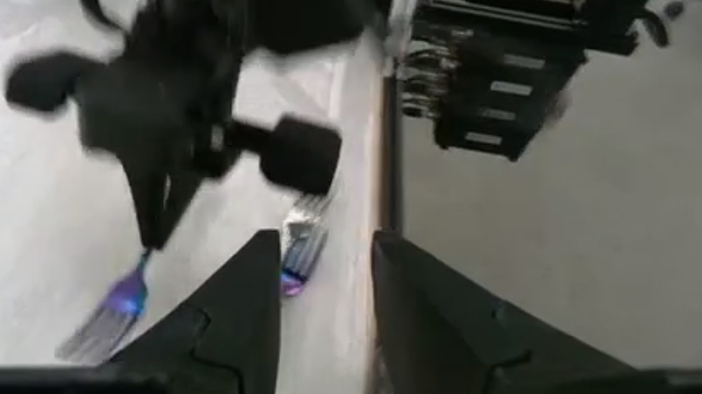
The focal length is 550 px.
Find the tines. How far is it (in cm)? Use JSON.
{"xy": [94, 336], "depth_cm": 34.9}
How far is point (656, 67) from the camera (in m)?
2.08
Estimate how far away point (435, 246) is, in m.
1.43
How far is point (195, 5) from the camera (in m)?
0.26
